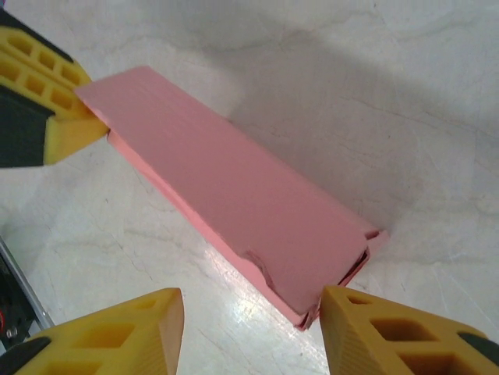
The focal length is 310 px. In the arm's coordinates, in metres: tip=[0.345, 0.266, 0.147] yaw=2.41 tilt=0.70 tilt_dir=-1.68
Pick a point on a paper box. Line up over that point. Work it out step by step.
Paper box: pixel (234, 195)
Spot straight below the gripper: (271, 292)
Offset right in the picture ≈ -0.020 m
Offset up in the picture ≈ 0.034 m
Picture right, in the arm's axes = (cos(yaw), sin(yaw)) = (cos(2.41), sin(2.41)) = (-0.744, 0.668)
Picture up, in the arm's axes = (-sin(yaw), cos(yaw)) = (-0.668, -0.744)
Move = offset right × picture right + offset up × picture up = -0.020 × (-0.744, 0.668) + 0.034 × (-0.668, -0.744) = (-0.008, -0.039) m
Goal = tip + move = (0.345, 0.266) + (-0.008, -0.039) = (0.337, 0.227) m
Length of the move = √((-0.008)² + (-0.039)²) = 0.040 m
Lined up before the move (within 0.02 m)? 0.040 ≥ 0.02, so no
